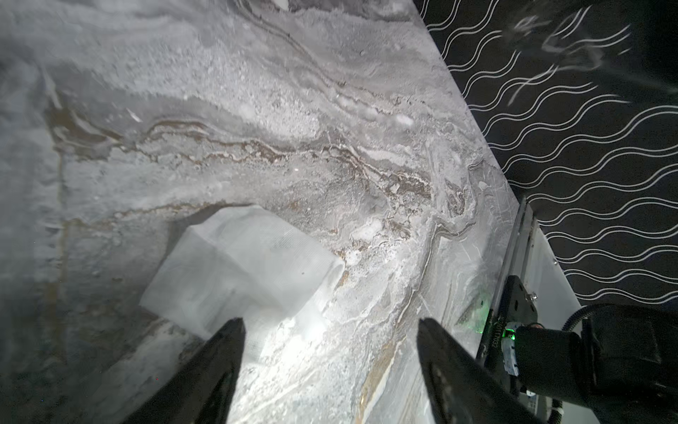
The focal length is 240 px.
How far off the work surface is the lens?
approximately 155 mm
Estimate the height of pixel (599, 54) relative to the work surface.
approximately 153 mm
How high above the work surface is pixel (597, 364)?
approximately 83 mm
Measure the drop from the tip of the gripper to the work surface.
approximately 66 mm
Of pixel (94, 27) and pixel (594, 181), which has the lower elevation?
pixel (94, 27)
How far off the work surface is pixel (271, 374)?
approximately 0 mm
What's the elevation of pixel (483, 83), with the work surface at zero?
approximately 19 mm
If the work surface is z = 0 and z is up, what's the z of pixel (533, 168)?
approximately 31 mm
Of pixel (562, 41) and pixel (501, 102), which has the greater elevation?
pixel (562, 41)
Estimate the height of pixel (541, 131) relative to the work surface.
approximately 63 mm
